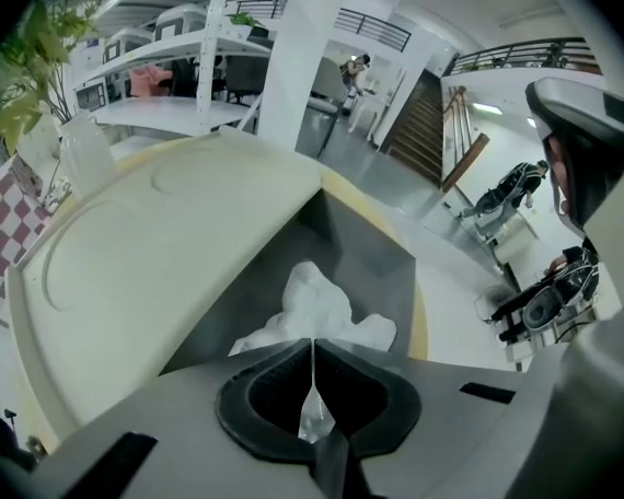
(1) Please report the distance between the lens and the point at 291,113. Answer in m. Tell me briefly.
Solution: That's 0.88 meters.
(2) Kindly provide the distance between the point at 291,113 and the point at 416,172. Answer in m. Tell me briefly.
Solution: Straight line: 2.53 meters.
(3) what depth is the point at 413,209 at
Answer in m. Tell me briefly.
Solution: Approximately 1.51 meters.
